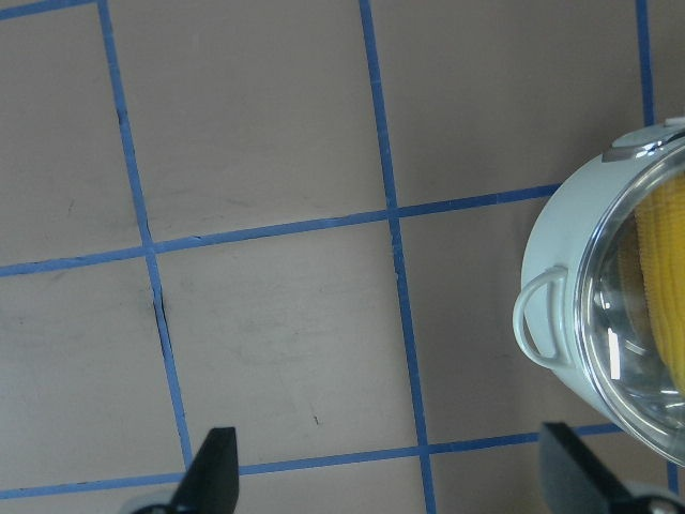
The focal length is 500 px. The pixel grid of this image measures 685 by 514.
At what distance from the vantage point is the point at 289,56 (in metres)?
0.455

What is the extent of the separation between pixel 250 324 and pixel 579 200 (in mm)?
313

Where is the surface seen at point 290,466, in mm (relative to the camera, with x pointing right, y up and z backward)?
(-58, -214, -504)

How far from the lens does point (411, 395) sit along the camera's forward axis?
488 millimetres

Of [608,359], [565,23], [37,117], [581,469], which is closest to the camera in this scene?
[581,469]

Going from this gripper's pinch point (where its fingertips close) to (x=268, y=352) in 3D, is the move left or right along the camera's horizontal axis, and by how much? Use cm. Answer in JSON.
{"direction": "left", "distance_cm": 9.0}

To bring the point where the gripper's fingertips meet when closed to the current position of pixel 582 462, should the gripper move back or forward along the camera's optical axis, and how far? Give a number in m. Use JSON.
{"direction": "back", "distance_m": 0.040}

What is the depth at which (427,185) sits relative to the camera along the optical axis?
18.21 inches

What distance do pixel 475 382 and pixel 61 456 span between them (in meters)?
0.435

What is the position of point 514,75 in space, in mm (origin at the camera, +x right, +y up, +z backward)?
(151, 163, -446)

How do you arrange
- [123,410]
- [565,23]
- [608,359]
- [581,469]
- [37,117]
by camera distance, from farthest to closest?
[123,410]
[37,117]
[565,23]
[608,359]
[581,469]

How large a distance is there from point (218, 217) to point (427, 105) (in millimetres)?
223

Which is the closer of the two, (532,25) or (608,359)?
(608,359)

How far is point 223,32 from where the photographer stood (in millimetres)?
456

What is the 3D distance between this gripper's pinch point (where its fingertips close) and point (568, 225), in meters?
0.265

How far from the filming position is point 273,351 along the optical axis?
49.0 centimetres

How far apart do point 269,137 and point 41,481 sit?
434 mm

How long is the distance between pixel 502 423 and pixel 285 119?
0.361m

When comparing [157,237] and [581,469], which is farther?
[157,237]

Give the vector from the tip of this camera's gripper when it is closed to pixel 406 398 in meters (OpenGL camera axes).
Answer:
(0.046, -0.082, -0.328)

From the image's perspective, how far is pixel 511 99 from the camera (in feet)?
1.473

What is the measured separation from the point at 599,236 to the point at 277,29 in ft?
1.072

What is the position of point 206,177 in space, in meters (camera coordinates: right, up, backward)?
(-0.135, 0.075, -0.473)

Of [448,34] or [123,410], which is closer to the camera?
[448,34]

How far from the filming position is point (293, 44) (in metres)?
0.454

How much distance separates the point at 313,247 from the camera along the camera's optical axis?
0.476 m

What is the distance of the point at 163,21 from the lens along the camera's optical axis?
1.501 feet
